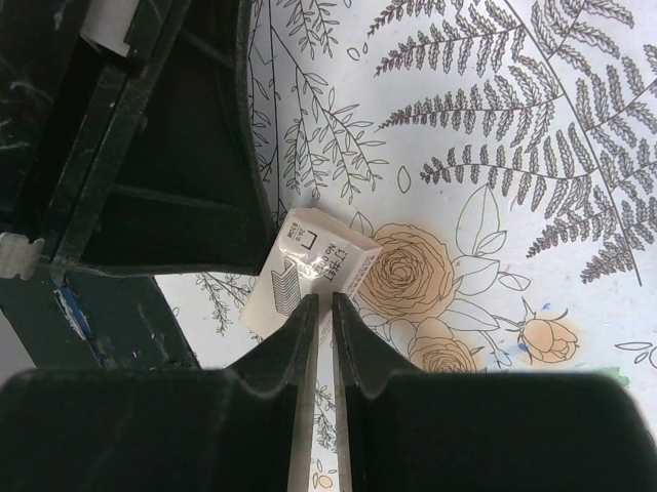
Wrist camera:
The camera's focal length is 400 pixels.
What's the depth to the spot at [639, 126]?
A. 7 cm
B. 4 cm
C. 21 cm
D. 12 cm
D
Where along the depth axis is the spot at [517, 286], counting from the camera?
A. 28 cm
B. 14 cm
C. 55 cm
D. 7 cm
B
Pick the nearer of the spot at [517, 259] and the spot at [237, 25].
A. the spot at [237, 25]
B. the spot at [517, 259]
A
